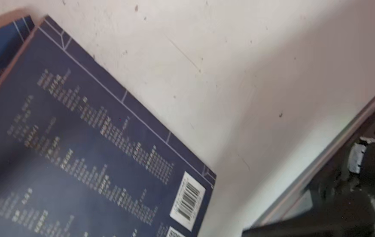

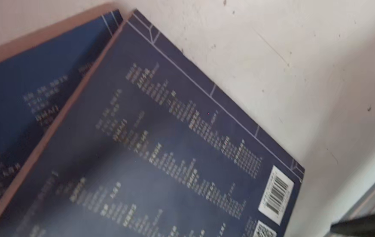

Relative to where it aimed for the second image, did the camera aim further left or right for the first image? Right
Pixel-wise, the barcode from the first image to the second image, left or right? Right
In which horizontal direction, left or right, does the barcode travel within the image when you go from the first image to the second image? Right
